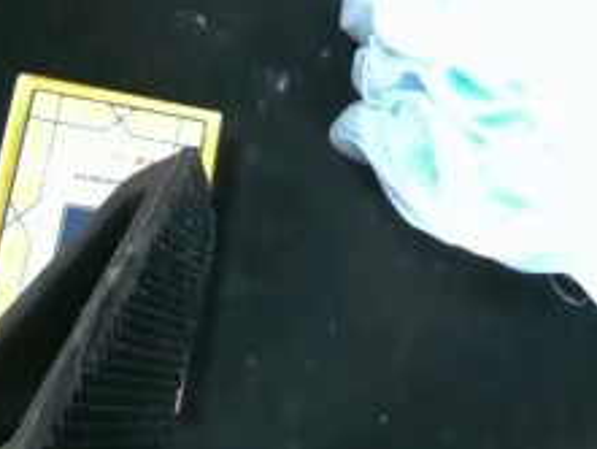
Q1. Depth reading at the spot at 590,201? (Unit: centimeters) Reply in plain English.
A1. Looking through the camera, the spot at 590,201 is about 26.1 centimetres away.

Q2. Is the spot at 455,68 nearer the camera than the spot at 101,85, or is it the reverse? Reply in plain English.
A2. The nearer to the camera, of the spot at 455,68 and the spot at 101,85, is the spot at 455,68.

Q3. Can you tell how much farther the camera is from the spot at 503,382 than from the spot at 190,247? (Unit: centimeters) Reply in plain English.
A3. The depth gap between the spot at 190,247 and the farther spot at 503,382 is 19.1 centimetres.

Q4. Tell me how far into the scene the spot at 279,114 sits, measured from the camera. (Unit: centimeters) Reply in plain English.
A4. Relative to the camera, the spot at 279,114 sits at a depth of 32.1 centimetres.

Q5. Give the depth of the spot at 336,206 relative to the camera. (Unit: centimeters) Reply in plain English.
A5. The spot at 336,206 sits 31.7 centimetres from the camera.

Q6. What's the straight distance from the spot at 190,247 over to the spot at 590,201? (Unit: centimeters) Reply in plain English.
A6. The distance from the spot at 190,247 to the spot at 590,201 is 17.5 centimetres.

